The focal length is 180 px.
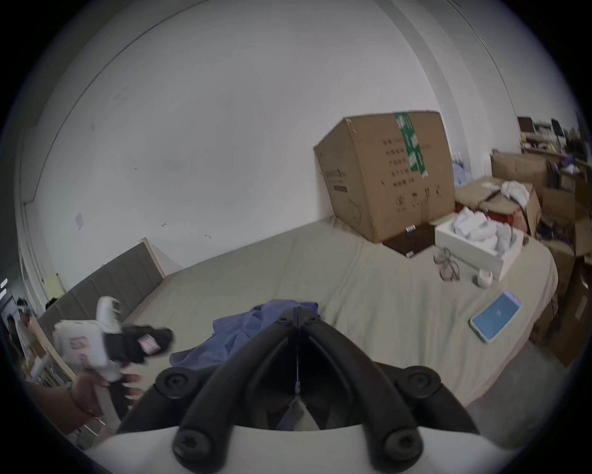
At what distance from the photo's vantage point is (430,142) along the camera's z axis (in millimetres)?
539

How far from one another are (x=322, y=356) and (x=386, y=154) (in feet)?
2.276

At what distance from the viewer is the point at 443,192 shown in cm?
61.0

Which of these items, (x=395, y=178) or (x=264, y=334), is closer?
(x=264, y=334)

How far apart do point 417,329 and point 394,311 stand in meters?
0.073

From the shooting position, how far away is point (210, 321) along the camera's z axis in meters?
0.506

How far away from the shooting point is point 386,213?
0.629 m

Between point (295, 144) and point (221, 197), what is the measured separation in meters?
0.623

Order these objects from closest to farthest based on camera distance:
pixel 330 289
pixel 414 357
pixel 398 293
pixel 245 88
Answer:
pixel 414 357
pixel 398 293
pixel 330 289
pixel 245 88

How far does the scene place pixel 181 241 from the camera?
118.6 cm

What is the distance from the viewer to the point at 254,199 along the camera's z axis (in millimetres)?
1160

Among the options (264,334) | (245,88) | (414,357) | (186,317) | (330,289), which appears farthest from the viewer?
(245,88)

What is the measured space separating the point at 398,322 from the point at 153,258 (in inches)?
65.43

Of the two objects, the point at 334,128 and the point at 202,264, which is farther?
the point at 202,264

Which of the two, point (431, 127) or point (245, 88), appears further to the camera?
point (245, 88)

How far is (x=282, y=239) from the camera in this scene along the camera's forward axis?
1.097 meters

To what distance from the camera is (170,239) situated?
1.171 m

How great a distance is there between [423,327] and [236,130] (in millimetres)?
1349

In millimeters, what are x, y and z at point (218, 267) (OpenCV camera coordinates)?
(-473, 184, 990)

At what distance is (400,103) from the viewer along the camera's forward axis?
0.991 meters

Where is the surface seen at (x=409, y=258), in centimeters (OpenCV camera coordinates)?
(36.8, 6.8, 48.5)

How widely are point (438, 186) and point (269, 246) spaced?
0.963 meters

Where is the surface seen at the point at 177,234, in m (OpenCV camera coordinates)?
(-0.929, -0.025, 1.165)
